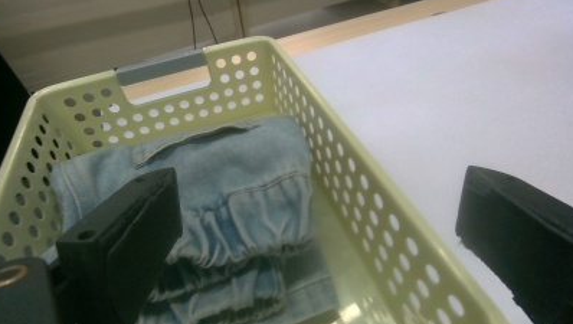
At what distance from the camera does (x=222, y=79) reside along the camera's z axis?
0.31m

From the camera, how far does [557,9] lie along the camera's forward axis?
18.55 inches

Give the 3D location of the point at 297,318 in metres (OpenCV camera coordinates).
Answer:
(0.006, 0.094, 0.186)

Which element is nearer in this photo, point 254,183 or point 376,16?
point 254,183

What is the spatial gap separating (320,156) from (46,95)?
0.756ft

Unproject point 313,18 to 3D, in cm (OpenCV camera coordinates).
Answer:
(15.3, -82.9, 179.1)

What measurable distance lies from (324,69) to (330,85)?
0.04 metres

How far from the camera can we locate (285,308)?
0.19 metres

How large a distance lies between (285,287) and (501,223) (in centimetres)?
14.2

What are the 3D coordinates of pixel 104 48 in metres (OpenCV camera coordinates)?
(-0.733, -0.458, 1.248)

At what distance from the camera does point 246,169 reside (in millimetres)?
214

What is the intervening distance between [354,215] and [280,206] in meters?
0.05

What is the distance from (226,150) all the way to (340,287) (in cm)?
12.2

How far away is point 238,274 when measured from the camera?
178mm

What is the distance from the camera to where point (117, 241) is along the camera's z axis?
0.06 metres

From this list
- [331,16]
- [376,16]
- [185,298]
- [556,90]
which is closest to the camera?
[185,298]

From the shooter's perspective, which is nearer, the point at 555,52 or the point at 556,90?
the point at 556,90

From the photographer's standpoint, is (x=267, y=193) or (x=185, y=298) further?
(x=267, y=193)

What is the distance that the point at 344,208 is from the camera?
0.23 metres

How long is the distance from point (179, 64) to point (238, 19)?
1.30 meters

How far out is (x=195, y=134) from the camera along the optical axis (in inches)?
9.21

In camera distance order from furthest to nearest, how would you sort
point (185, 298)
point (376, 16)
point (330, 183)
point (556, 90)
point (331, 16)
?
point (331, 16)
point (376, 16)
point (556, 90)
point (330, 183)
point (185, 298)

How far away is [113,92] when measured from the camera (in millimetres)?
277
